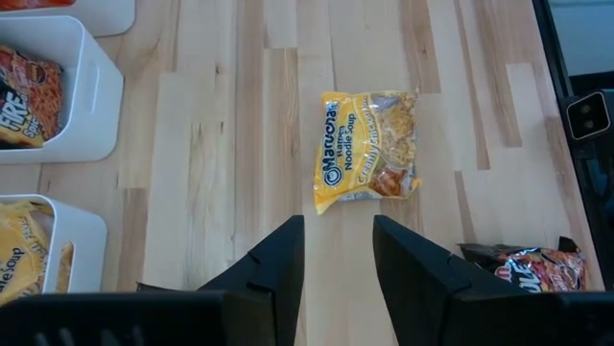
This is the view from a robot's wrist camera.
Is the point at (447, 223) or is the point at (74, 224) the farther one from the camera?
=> The point at (447, 223)
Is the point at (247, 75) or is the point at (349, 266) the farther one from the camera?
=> The point at (247, 75)
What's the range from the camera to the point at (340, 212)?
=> 348 mm
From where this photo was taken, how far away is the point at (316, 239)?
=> 341 mm
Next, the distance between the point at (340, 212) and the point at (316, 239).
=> 40 mm
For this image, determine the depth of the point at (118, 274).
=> 331 mm
